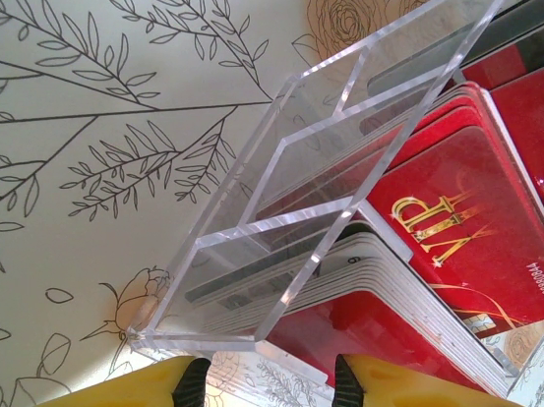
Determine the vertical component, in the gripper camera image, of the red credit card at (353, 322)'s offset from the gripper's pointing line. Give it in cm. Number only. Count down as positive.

-1.7

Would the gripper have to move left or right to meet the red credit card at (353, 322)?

right

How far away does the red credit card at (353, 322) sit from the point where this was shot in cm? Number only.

8.5

